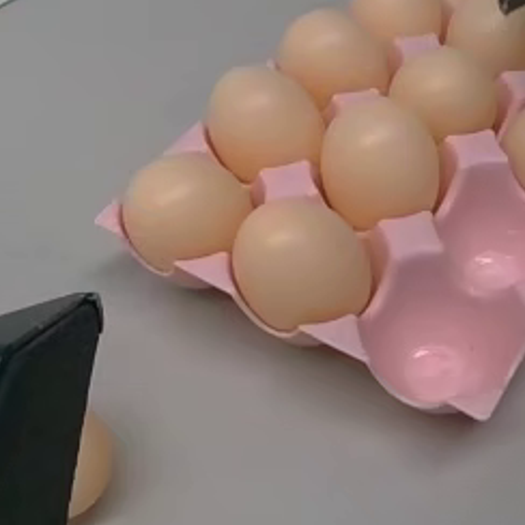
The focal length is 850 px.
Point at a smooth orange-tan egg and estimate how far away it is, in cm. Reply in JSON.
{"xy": [304, 272], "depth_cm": 23.5}
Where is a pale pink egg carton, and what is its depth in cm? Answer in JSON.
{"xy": [470, 272], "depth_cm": 27.8}
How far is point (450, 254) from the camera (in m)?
0.273
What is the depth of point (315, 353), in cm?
26.5
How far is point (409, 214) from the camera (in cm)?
26.6
